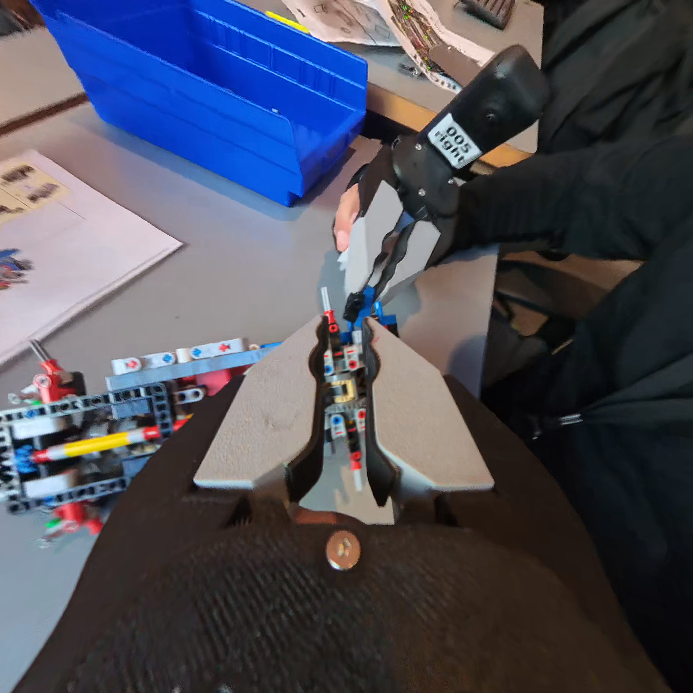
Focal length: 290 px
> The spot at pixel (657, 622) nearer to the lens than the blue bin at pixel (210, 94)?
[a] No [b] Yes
[b]
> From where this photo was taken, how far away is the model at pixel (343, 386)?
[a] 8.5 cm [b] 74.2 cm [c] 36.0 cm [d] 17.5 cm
[d]
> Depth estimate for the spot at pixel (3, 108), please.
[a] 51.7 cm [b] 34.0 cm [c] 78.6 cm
[b]
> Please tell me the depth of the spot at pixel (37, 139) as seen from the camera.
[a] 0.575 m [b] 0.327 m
[b]
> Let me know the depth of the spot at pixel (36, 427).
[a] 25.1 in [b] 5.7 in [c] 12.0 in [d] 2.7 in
[b]
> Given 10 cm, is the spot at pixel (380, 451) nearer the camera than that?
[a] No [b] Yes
[b]
